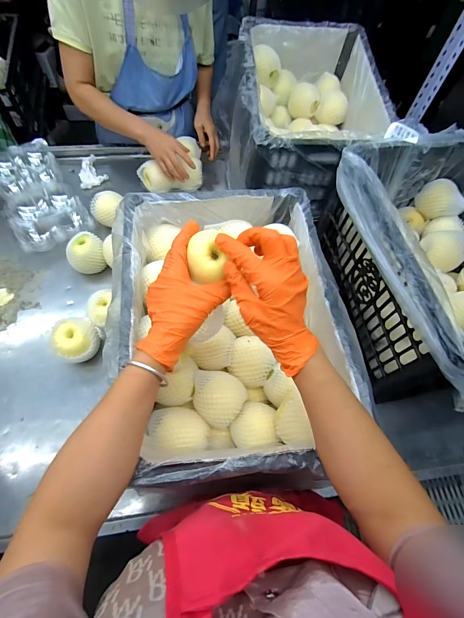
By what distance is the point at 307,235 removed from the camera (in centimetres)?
53.9

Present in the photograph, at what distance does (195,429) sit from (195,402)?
0.148 feet

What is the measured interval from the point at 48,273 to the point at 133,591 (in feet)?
2.474

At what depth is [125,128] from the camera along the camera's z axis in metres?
0.826

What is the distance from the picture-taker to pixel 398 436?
0.647 m

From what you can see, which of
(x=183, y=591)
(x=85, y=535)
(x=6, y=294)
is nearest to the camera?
(x=183, y=591)

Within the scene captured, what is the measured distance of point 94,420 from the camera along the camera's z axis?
314 mm

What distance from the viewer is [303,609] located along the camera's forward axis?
0.177 m

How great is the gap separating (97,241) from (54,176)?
1.049 feet

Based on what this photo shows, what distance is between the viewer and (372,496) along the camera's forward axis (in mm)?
309

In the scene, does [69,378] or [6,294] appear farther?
[6,294]

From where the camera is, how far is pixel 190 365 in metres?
0.496

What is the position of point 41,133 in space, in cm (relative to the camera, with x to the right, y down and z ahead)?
(-82.4, -75.0, 131.2)

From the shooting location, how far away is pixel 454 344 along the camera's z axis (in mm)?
429

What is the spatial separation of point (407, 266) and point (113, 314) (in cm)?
47.3

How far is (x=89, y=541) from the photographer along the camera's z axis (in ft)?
0.930

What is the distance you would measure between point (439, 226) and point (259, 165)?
443mm

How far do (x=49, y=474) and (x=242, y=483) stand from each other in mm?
355

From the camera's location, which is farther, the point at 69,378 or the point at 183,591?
the point at 69,378

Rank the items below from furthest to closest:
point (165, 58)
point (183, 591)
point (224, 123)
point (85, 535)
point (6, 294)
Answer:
1. point (224, 123)
2. point (165, 58)
3. point (6, 294)
4. point (85, 535)
5. point (183, 591)

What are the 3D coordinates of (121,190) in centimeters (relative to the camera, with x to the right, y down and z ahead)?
(-33.6, -35.6, 92.1)

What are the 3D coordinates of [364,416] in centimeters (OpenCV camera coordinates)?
(15.2, 12.6, 34.1)

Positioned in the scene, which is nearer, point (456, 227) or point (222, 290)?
point (222, 290)
